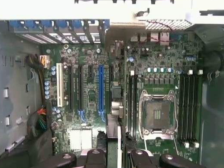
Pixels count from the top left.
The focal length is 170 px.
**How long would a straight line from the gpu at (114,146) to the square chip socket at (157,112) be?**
Approx. 243 mm.

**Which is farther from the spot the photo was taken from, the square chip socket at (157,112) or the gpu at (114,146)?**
The square chip socket.

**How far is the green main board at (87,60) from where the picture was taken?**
Approx. 341 mm.

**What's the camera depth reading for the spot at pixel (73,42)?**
Approx. 319 mm.

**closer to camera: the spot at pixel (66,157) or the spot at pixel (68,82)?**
The spot at pixel (66,157).

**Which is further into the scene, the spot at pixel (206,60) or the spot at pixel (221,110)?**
The spot at pixel (206,60).

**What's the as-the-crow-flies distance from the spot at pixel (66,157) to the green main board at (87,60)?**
Approx. 261 mm.

